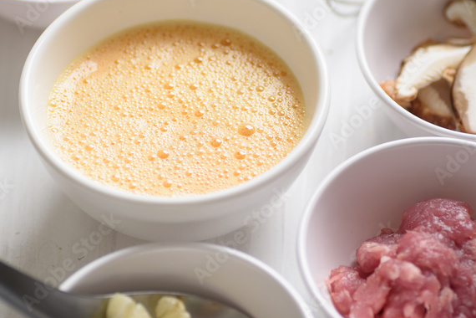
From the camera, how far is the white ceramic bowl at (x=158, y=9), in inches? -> ~16.6 in
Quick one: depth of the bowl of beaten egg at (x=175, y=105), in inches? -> ~15.9 in
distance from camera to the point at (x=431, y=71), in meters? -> ~0.439 m
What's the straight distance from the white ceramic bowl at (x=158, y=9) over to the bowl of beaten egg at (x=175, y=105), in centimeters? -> ~4.4 cm
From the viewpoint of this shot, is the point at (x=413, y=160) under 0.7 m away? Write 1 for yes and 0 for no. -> 1
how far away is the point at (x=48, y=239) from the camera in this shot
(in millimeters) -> ~409 mm
